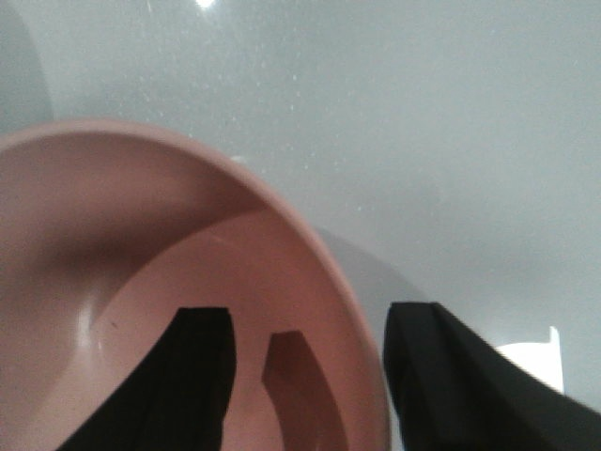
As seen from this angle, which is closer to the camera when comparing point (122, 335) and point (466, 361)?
point (466, 361)

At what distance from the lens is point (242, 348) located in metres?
0.151

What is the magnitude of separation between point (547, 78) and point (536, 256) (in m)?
0.052

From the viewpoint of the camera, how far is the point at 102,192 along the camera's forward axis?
140 mm

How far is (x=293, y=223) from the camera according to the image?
0.492ft

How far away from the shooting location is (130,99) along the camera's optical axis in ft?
0.528

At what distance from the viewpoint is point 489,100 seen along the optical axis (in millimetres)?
139

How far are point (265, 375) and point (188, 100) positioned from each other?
0.310 feet

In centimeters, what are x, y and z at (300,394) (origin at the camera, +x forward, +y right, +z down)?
(14.5, 0.1, 5.6)

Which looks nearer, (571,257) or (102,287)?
(571,257)

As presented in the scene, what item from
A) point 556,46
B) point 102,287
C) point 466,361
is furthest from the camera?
point 102,287

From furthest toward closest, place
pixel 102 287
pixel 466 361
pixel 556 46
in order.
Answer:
pixel 102 287 → pixel 556 46 → pixel 466 361

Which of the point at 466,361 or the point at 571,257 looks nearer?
the point at 466,361

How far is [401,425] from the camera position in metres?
0.098

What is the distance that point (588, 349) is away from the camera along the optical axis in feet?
0.452

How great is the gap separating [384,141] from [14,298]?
0.125 m

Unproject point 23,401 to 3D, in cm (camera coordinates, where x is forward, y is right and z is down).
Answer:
(14.3, -8.4, 5.7)

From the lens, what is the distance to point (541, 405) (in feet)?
0.244

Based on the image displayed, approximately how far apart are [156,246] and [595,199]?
13.6 centimetres

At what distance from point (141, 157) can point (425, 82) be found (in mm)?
88

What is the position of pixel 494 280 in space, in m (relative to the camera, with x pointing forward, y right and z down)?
(0.142, 0.060, 0.020)

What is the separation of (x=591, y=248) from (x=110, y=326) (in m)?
0.155

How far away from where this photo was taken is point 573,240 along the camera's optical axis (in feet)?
0.447
